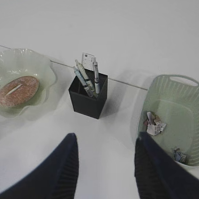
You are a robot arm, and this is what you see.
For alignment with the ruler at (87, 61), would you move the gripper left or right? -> Left
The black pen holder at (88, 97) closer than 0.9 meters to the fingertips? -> Yes
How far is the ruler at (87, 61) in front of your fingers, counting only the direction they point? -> 0.408 meters
